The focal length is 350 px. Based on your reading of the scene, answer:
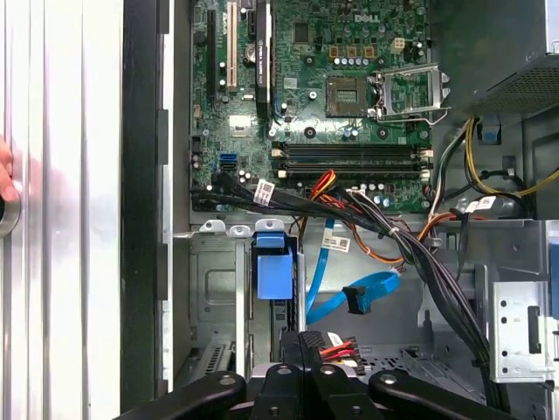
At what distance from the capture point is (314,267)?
1.191ft

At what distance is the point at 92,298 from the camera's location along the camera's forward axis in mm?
358

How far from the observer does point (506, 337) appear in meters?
0.21

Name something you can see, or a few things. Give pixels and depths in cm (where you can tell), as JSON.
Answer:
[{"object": "thin flat blue cable", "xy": [328, 308]}, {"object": "blue-framed disk", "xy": [272, 263], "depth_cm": 20.8}]

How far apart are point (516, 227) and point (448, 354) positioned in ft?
0.52

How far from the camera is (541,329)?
0.682 ft

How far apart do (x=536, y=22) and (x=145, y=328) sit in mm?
310

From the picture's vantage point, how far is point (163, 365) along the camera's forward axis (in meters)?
0.19

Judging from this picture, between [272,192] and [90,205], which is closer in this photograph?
[272,192]

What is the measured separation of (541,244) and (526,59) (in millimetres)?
127

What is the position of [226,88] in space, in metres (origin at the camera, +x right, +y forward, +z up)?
(-0.050, 0.344, 0.124)

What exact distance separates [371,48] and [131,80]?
10.11 inches

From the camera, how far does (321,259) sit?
1.017 feet

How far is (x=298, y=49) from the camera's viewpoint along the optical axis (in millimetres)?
357

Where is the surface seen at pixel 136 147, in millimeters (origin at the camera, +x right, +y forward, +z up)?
(-77, 190, 36)

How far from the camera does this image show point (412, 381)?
0.11 meters

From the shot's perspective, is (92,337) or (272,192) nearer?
(272,192)

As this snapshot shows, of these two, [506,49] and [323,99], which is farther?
[323,99]
